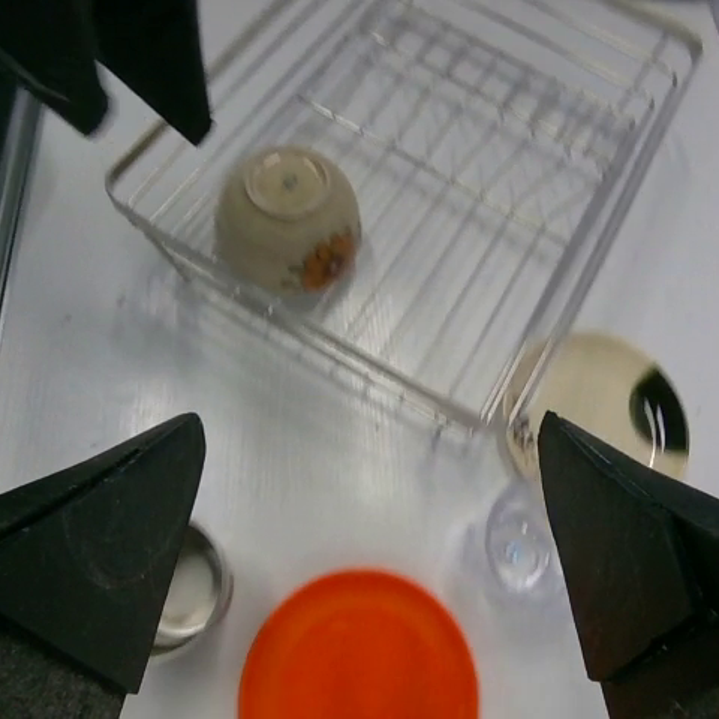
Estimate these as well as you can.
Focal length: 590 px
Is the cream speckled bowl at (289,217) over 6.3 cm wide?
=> Yes
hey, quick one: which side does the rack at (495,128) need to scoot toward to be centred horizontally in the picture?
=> Left
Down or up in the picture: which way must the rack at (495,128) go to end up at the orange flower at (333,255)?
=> Down
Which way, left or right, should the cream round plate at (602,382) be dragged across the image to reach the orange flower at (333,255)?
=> Left
